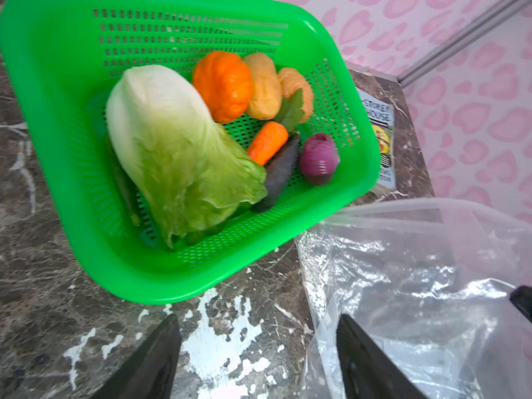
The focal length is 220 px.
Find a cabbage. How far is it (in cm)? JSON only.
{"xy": [195, 175], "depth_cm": 18.0}
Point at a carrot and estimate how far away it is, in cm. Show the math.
Location: (270, 138)
Opposite edges: (257, 133), (278, 151)
Apparent size = √((278 − 257)² + (151 − 133)²) = 28 px
Actual size ≈ 3.7 cm
Distance from the camera = focal length × actual size / apparent size = 220 × 3.7 / 28 = 29.1 cm
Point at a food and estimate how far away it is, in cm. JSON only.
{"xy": [221, 77], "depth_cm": 25.8}
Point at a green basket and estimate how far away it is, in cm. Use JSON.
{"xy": [70, 44], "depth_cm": 20.1}
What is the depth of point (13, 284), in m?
0.197
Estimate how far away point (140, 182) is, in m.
0.202
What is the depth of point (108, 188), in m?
0.229
